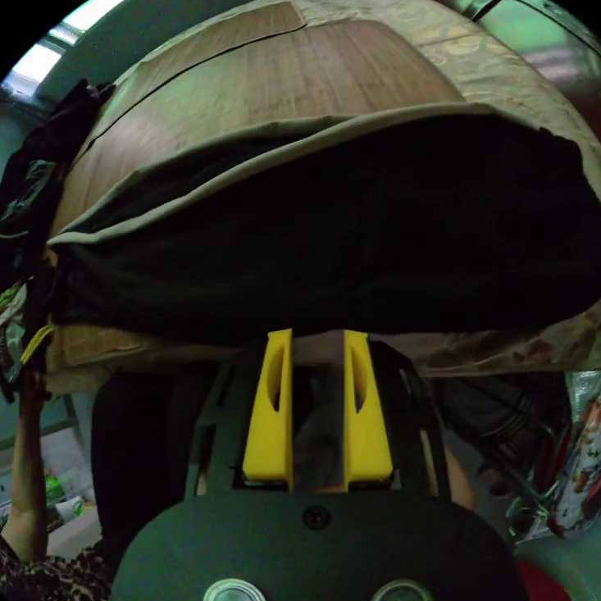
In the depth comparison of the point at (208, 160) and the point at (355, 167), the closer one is the point at (355, 167).
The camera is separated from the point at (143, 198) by 36.9 centimeters.
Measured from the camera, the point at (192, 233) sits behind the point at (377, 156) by 7.9 centimeters.
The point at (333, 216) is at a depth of 24.9 centimeters.
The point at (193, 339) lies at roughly 27.9 centimeters from the camera.
